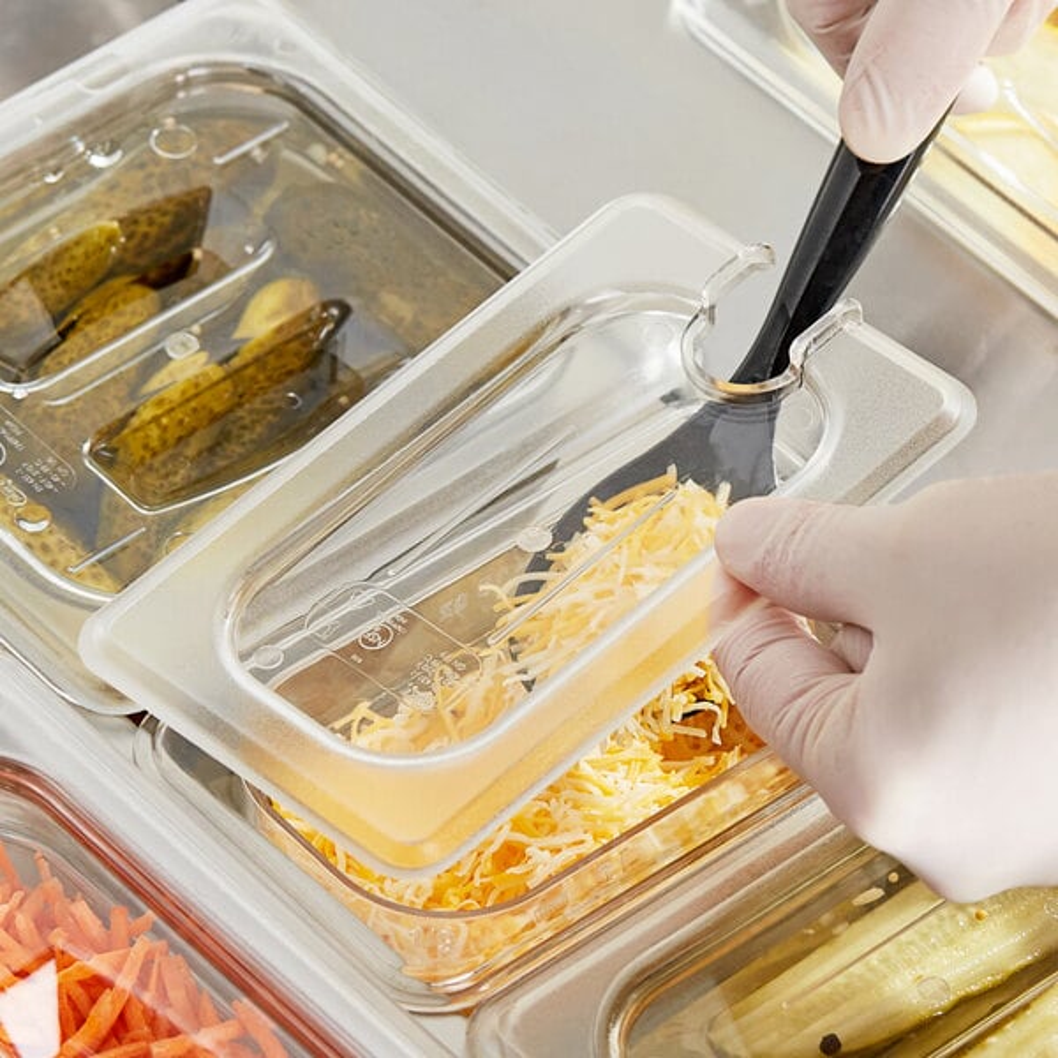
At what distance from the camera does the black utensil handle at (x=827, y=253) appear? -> 24.6 in
